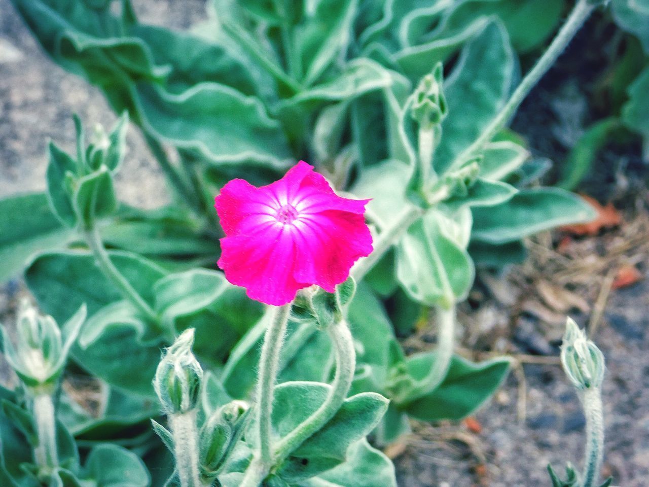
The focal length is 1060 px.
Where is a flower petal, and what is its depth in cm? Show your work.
Position in the image: (263, 264)
Opposite edges: (224, 237), (297, 291)
Size in the image = sqrt((297 - 224)^2 + (291 - 237)^2) = 91 px
Actual size ≈ 1.7 cm
Depth = focal length * actual size / size in the image = 1060 * 1.7 / 91 = 19.8 cm
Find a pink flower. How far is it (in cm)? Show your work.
Position in the image: (289, 235)
Opposite edges: (220, 239), (368, 230)
Size in the image = sqrt((368 - 220)^2 + (239 - 230)^2) = 148 px
Actual size ≈ 2.9 cm
Depth = focal length * actual size / size in the image = 1060 * 2.9 / 148 = 20.8 cm
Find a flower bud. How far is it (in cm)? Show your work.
Position in the image: (179, 376)
Opposite edges: (174, 413), (185, 329)
Size in the image = sqrt((185 - 174)^2 + (413 - 329)^2) = 85 px
Actual size ≈ 1.6 cm
Depth = focal length * actual size / size in the image = 1060 * 1.6 / 85 = 20.0 cm
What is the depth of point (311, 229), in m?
0.206
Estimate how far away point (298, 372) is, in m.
0.296
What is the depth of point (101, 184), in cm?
29.2
